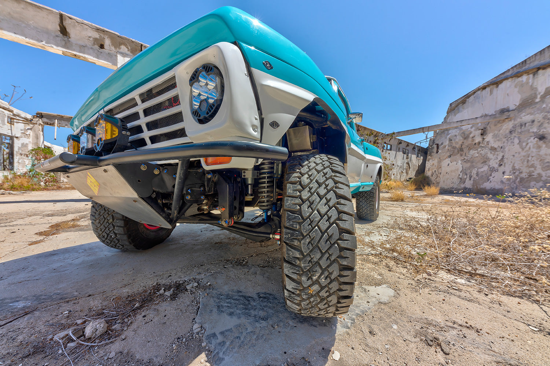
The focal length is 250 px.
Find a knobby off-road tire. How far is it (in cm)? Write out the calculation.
Position in the image: (318, 237)
Endpoints: (314, 155), (320, 316)
Span in pixels = √((320 - 314)² + (316 - 155)²) = 161 px
Physical span ≈ 81.1 cm
Distance from the camera = focal length · physical span / span in pixels = 250 · 81.1 / 161 = 125.9 cm
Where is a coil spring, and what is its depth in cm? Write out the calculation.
Position in the image: (266, 185)
Endpoints: (264, 210), (267, 160)
Span in pixels = √((267 - 264)² + (210 - 160)²) = 50 px
Physical span ≈ 32.7 cm
Distance from the camera = focal length · physical span / span in pixels = 250 · 32.7 / 50 = 163.5 cm
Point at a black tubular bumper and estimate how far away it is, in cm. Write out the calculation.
Position in the image: (167, 154)
Endpoints: (37, 165), (283, 148)
Span in pixels = √((283 - 37)² + (165 - 148)²) = 247 px
Physical span ≈ 110.0 cm
Distance from the camera = focal length · physical span / span in pixels = 250 · 110.0 / 247 = 111.3 cm
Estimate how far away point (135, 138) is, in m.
1.50
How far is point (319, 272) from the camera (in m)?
1.24
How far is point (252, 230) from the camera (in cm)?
171.7
